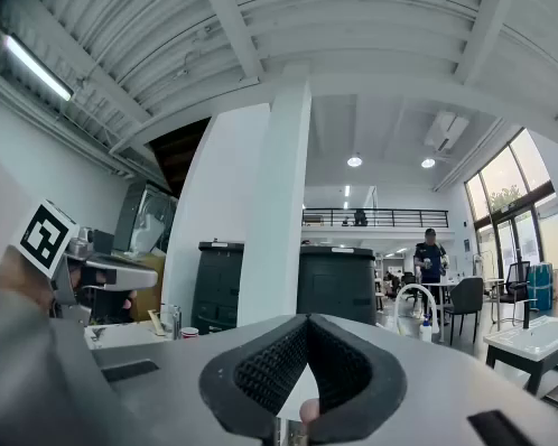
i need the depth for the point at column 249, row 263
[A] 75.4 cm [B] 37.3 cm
A
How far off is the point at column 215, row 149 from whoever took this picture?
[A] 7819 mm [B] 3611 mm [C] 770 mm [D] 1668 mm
D
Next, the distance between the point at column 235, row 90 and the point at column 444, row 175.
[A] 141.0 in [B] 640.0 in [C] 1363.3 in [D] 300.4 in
D
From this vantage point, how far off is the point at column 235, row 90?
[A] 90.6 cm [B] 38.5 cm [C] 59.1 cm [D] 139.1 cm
D
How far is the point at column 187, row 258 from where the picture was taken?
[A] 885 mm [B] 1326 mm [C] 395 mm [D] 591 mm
B
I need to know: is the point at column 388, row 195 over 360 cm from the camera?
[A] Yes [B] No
A
